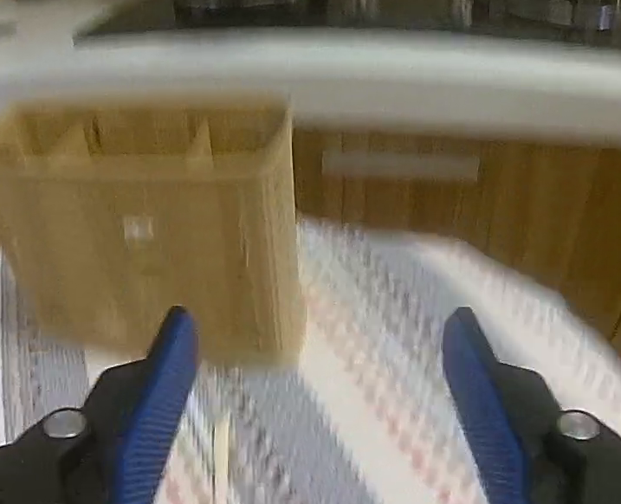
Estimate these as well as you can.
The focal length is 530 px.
the spot at pixel x=204, y=182 z distance from camera	22.8 centimetres
the spot at pixel x=158, y=42 observed depth	48.8 centimetres
the spot at pixel x=158, y=42 ↔ the spot at pixel x=204, y=182 distance	33.1 centimetres
the spot at pixel x=176, y=200 to the spot at pixel x=44, y=301 straight line	14.4 centimetres
depth to the spot at pixel x=44, y=301	31.3 centimetres
range to the spot at pixel x=134, y=380	9.5 centimetres
the spot at pixel x=355, y=468 depth estimate	26.7 centimetres
the spot at pixel x=152, y=174 depth	22.8 centimetres
